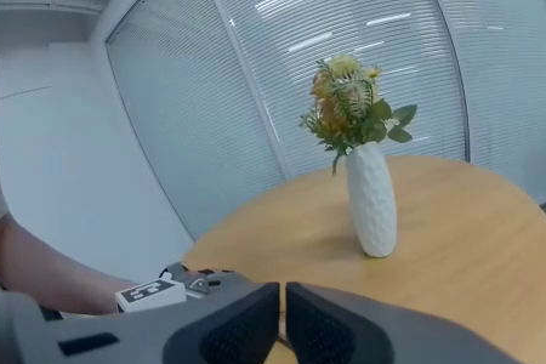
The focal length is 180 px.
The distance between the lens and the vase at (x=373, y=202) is 10.1 in.
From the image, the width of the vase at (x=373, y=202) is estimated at 2.8 in.
